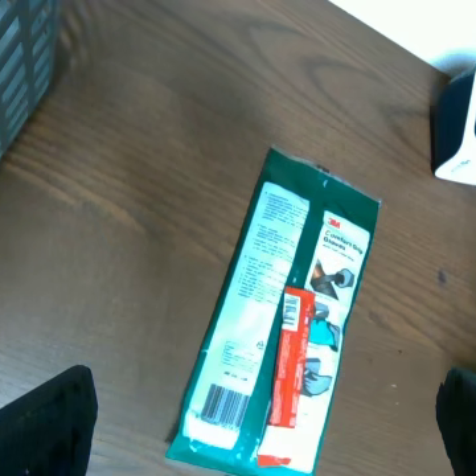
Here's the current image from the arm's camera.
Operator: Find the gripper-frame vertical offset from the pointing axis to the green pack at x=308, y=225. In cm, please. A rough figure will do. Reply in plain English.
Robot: The up/down move of the end effector in its own frame that lines it up with the green pack at x=308, y=225 is 11 cm down.
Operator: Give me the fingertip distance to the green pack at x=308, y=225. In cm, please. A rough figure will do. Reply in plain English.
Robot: The straight-line distance between the gripper tips and the green pack at x=308, y=225 is 34 cm.
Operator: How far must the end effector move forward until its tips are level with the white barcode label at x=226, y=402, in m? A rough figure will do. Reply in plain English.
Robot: The gripper's remaining advance to be level with the white barcode label at x=226, y=402 is 0.20 m.
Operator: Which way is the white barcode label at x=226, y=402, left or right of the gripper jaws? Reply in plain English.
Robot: Aligning the TCP with the white barcode label at x=226, y=402 requires a shift to the left.
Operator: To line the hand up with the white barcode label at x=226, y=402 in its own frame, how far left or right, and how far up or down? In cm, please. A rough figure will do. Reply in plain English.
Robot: The in-plane displacement from the gripper axis to the white barcode label at x=226, y=402 amounts to 3 cm left and 22 cm down.
